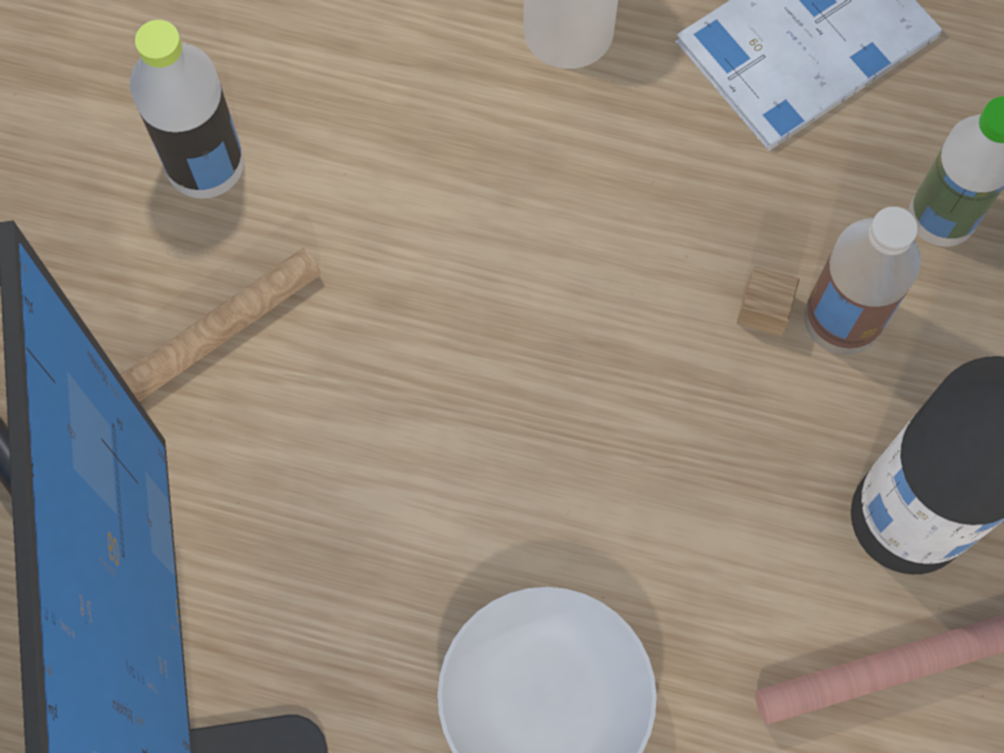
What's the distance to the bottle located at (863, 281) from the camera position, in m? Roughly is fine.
1.11
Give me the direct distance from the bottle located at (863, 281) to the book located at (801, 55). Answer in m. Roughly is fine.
0.27
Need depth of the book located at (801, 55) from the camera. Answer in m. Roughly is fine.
1.30
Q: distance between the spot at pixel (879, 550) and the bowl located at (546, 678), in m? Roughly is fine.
0.26
